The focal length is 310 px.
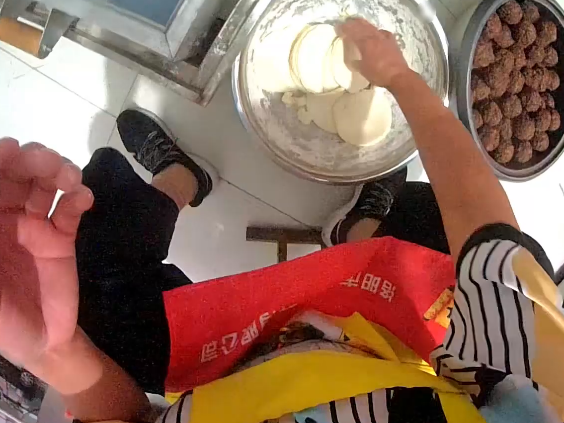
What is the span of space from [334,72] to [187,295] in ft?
1.399

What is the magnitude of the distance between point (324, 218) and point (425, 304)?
362 millimetres

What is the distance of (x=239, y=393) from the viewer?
0.229m

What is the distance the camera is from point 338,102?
55.8 cm

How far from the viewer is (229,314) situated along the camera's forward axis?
1.189ft

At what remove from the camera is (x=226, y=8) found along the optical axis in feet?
1.079

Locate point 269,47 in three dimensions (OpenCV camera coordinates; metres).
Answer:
(-0.022, -0.287, 0.479)

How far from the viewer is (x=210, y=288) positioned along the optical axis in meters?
0.353

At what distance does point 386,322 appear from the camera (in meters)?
0.409

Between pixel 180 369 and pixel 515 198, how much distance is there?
0.926 m

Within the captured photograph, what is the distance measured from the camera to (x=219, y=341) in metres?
0.353

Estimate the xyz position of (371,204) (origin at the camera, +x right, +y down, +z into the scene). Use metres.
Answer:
(0.181, -0.013, 0.601)

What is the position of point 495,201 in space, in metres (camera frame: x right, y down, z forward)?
(0.216, -0.006, 0.252)

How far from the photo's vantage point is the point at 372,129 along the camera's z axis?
0.604 meters

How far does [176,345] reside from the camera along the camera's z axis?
300 millimetres
